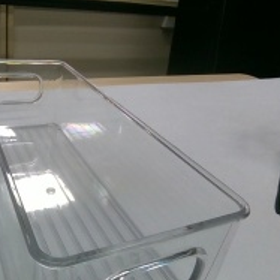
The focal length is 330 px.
(1) quick q: point <215, 51> under 80 cm from the cam? Return JSON.
Solution: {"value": false}
(2) distance from camera to point <14, 44>? (Unit: cm) Return JSON.
Solution: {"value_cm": 143.5}
(3) the camera and point <3, 83> more than 60 cm apart? Return JSON.
Solution: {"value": false}
(4) What is the depth value of point <78, 120>? (Unit: cm) Return JSON.
Solution: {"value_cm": 30.0}
